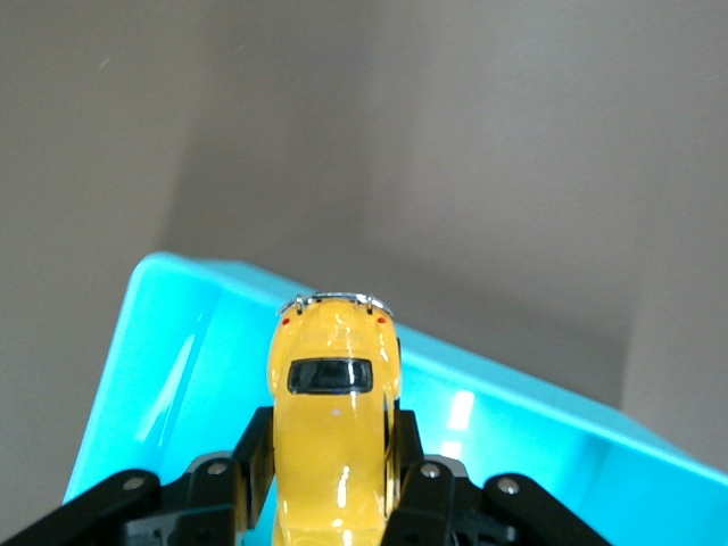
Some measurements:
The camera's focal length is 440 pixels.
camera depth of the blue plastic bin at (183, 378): 31.4cm
